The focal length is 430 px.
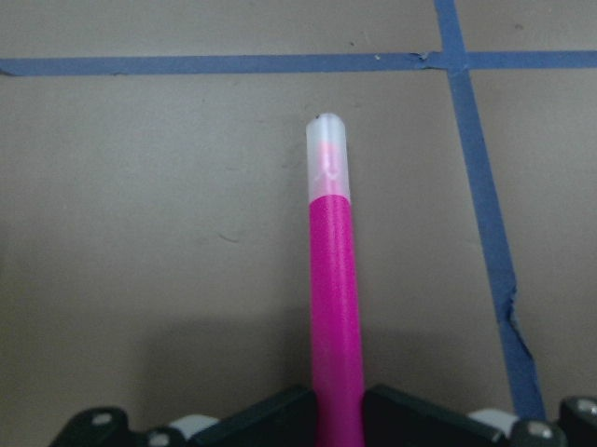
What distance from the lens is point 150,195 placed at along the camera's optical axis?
16.9 centimetres

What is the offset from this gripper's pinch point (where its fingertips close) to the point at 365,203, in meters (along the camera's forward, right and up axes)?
(0.008, 0.013, 0.065)

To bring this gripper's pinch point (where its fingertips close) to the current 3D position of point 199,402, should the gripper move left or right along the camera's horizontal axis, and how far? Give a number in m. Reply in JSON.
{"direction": "left", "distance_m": 0.045}

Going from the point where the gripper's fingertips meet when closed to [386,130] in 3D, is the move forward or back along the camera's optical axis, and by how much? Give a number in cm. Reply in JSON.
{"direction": "forward", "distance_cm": 2.0}

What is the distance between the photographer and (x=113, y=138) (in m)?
0.179

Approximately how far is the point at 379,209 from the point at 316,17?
102 millimetres

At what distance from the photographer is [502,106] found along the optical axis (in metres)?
0.185

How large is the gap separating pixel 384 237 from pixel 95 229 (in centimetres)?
10.9

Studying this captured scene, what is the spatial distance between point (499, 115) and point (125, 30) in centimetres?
17.2

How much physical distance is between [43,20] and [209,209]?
0.131m

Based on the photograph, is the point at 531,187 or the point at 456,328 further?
the point at 531,187

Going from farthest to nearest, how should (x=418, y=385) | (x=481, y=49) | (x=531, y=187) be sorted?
(x=481, y=49) > (x=531, y=187) > (x=418, y=385)

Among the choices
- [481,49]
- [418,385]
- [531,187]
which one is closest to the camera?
[418,385]

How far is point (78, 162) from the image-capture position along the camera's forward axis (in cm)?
17.4

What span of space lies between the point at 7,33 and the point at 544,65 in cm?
24.7

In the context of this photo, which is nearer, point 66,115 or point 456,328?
point 456,328

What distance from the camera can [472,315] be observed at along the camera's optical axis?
151mm

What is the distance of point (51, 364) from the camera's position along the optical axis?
0.145 meters

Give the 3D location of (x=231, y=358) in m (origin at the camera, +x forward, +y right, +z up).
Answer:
(0.146, -0.023, -0.045)

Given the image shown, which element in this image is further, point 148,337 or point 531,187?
point 531,187

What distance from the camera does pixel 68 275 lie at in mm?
156

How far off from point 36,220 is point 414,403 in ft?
0.487

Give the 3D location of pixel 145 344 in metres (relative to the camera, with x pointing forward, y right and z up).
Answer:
(0.147, -0.053, -0.041)

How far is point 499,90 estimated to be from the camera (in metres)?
0.188

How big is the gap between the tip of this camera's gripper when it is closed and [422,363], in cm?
3.4

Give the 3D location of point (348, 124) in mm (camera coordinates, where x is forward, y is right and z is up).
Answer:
(182, 20, 42)

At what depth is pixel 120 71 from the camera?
192 mm
